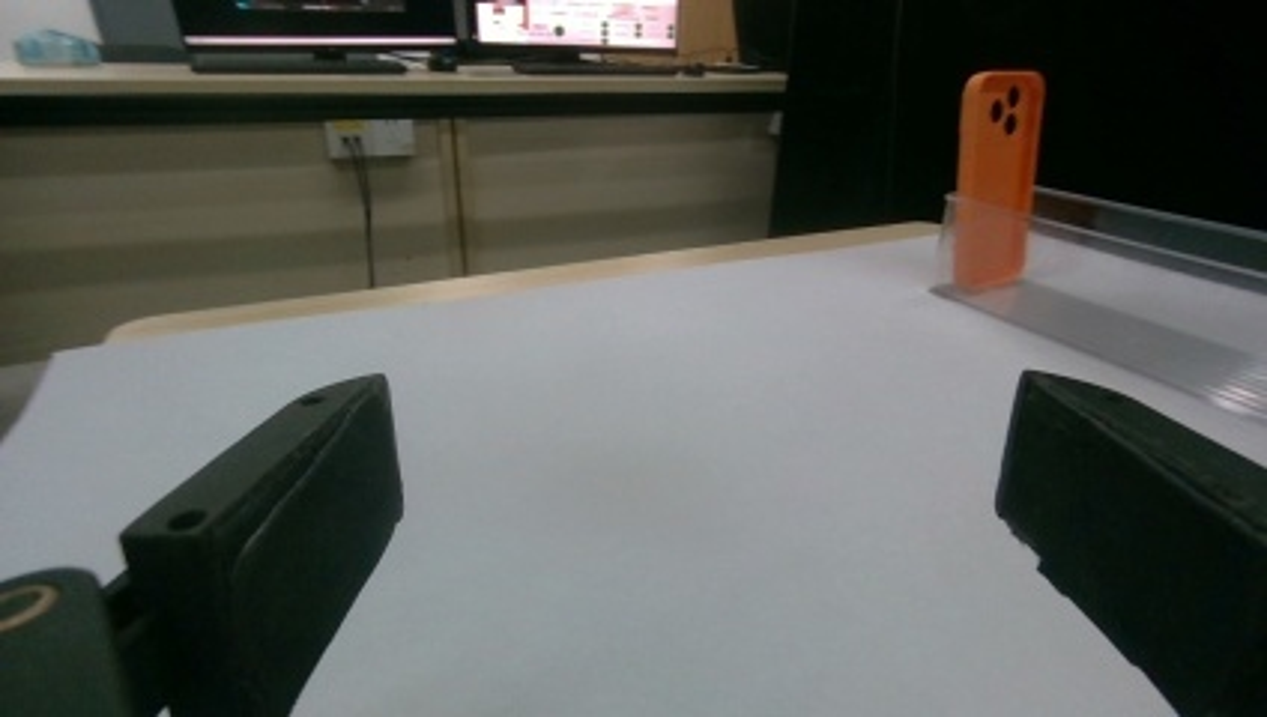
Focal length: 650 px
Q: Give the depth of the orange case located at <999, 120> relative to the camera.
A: 45.3 cm
